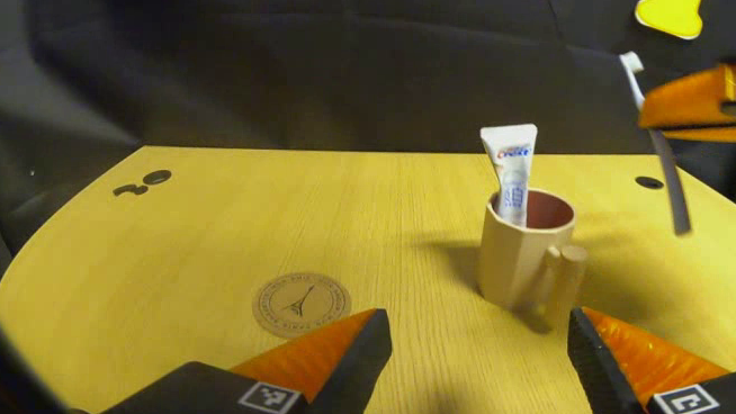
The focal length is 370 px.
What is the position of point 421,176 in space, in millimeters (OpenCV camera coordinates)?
(77, -51, 514)

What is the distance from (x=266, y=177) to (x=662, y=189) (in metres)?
0.64

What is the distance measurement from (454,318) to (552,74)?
0.44m

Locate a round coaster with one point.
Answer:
(301, 303)

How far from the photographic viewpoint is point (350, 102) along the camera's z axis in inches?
21.20

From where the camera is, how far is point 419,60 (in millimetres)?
481

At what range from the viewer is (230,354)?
0.815ft

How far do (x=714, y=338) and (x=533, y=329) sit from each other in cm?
17.1

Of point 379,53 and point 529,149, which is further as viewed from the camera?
point 379,53

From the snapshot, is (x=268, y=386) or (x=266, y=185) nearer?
(x=268, y=386)

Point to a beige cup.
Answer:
(526, 262)

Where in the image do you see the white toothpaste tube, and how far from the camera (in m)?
(512, 173), 0.257 m

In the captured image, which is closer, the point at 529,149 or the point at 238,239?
the point at 529,149

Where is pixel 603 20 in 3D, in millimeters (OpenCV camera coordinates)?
(344, -326, 393)

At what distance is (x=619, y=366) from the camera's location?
0.284 feet

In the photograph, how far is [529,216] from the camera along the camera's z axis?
0.29 metres

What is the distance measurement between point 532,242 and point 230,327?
256 mm

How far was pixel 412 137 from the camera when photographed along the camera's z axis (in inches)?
22.58

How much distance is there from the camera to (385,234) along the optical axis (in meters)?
0.39

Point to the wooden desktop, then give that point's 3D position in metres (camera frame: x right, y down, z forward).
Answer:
[236, 239], at (-0.148, 0.043, 0.384)

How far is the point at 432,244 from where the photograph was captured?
370 mm

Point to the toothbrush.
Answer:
(660, 147)
